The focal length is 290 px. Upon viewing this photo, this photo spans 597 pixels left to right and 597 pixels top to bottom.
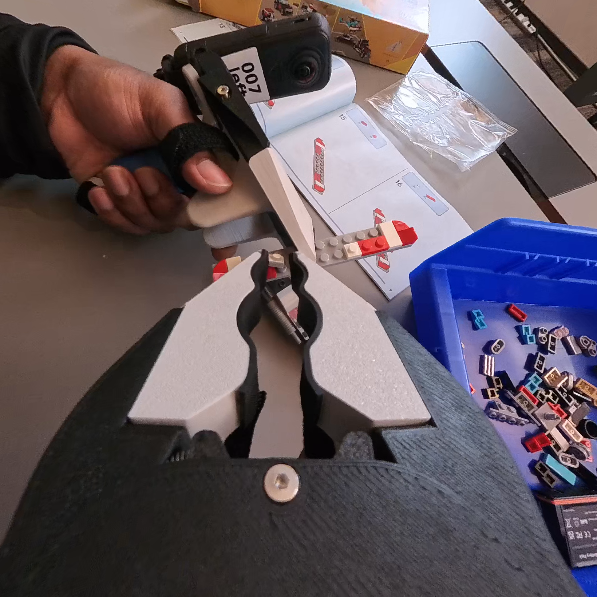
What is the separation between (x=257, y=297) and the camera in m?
0.109

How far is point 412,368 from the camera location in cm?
8.0

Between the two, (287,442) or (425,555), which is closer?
(425,555)

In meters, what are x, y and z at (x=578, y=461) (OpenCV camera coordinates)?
(0.214, 0.124, 0.247)

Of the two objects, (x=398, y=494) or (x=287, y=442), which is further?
(x=287, y=442)

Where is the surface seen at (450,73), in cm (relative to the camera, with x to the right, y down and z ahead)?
(19.7, -29.6, 37.9)

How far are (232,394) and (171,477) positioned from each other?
2.1 centimetres

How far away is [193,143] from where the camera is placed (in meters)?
0.145

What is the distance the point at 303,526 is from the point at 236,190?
152mm

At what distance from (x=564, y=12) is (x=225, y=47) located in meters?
2.838

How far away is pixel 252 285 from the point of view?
0.347 ft

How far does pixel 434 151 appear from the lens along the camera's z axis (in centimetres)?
32.1

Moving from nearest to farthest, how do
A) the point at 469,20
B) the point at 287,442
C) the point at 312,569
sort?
1. the point at 312,569
2. the point at 287,442
3. the point at 469,20

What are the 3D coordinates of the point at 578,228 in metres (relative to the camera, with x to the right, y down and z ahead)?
(0.165, -0.042, 0.182)

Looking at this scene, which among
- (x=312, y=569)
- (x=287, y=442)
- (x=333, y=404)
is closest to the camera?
(x=312, y=569)

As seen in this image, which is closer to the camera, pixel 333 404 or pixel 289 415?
pixel 333 404

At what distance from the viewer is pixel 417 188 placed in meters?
0.305

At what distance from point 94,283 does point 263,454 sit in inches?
6.83

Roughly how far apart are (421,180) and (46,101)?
0.316 metres

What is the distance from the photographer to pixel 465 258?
0.209m

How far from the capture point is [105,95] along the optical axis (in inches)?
5.89

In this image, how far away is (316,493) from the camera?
5.2 cm
